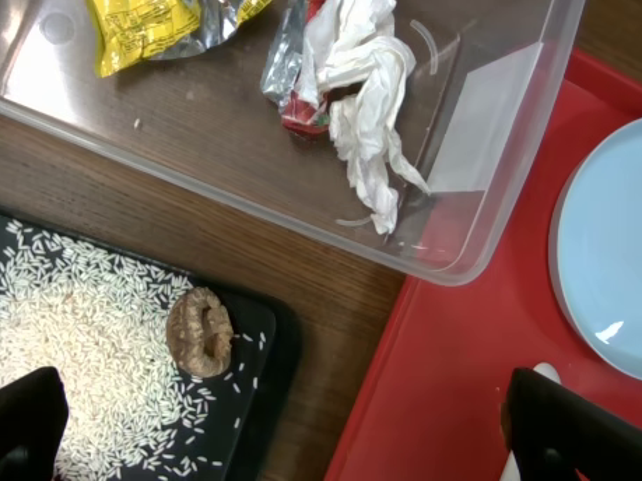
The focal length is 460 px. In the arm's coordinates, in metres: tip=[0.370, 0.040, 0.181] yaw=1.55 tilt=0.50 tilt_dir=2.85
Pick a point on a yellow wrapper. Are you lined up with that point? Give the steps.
Yellow wrapper: pixel (146, 14)
Spot straight below the gripper: (242, 291)
Offset right in the image ≈ -0.056 m
Offset up in the image ≈ 0.157 m
Image right, in the arm's axes = (cos(yaw), sin(yaw)) = (cos(1.55), sin(1.55)) = (0.021, 1.000)
Image up, in the arm's axes = (-sin(yaw), cos(yaw)) = (-1.000, 0.021)
Move = offset right · image right + offset up · image up = -0.056 · (0.021, 1.000) + 0.157 · (-1.000, 0.021) = (-0.158, -0.053) m
Target = tip + move = (0.370, 0.040) + (-0.158, -0.053) = (0.212, -0.013) m
Length of the move = √((-0.158)² + (-0.053)²) = 0.167 m
Lined up (within 0.02 m)? 0.167 ≥ 0.02, so no
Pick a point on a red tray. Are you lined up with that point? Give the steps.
Red tray: pixel (476, 329)
Spot straight below the gripper: (242, 291)
Offset right in the image ≈ 0.159 m
Offset up in the image ≈ -0.028 m
Image right, in the arm's axes = (cos(yaw), sin(yaw)) = (cos(1.55), sin(1.55)) = (0.021, 1.000)
Image up, in the arm's axes = (-sin(yaw), cos(yaw)) = (-1.000, 0.021)
Move = offset right · image right + offset up · image up = 0.159 · (0.021, 1.000) + (-0.028) · (-1.000, 0.021) = (0.031, 0.158) m
Target = tip + move = (0.370, 0.040) + (0.031, 0.158) = (0.401, 0.198) m
Length of the move = √(0.031² + 0.158²) = 0.161 m
Lined up (within 0.02 m)? 0.161 ≥ 0.02, so no
